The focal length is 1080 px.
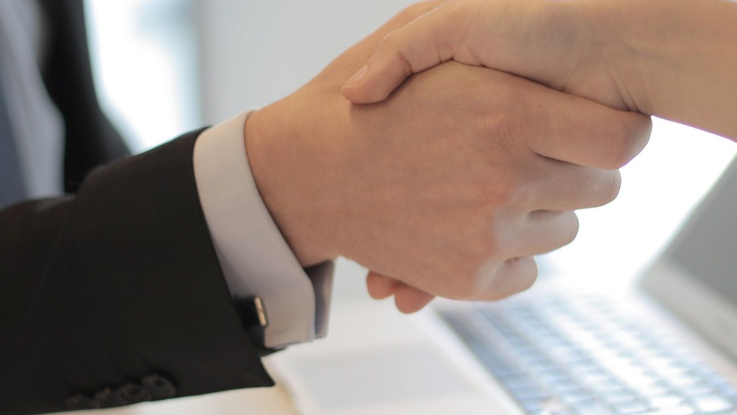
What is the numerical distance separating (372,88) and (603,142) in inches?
6.4

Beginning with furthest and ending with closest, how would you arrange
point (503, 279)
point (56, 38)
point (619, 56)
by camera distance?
point (56, 38), point (503, 279), point (619, 56)

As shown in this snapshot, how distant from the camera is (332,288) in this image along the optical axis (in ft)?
3.02

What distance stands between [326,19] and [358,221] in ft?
8.07

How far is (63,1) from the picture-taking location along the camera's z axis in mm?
1392

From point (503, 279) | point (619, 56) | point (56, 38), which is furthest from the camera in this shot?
point (56, 38)

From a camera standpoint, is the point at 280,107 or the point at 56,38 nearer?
the point at 280,107

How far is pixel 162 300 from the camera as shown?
726 millimetres

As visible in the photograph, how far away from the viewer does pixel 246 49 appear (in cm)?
317

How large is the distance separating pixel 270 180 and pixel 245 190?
3 cm

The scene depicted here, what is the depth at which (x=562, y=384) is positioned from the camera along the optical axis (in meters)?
0.79

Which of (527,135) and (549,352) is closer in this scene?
(527,135)

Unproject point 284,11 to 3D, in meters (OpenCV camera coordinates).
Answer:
(-0.24, -0.57, 3.16)

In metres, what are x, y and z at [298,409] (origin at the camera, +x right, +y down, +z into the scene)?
(-0.05, 0.15, 0.80)

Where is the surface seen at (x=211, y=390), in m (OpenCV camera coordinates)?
(-0.10, 0.12, 0.75)

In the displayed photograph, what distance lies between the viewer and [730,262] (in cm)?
89

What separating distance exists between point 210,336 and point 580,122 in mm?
279

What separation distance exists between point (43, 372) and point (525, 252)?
339 mm

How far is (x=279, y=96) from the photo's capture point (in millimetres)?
3251

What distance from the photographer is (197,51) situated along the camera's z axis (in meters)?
3.15

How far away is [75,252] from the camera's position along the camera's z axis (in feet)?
2.43

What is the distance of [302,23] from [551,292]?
2240 mm

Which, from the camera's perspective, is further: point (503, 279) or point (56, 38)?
point (56, 38)
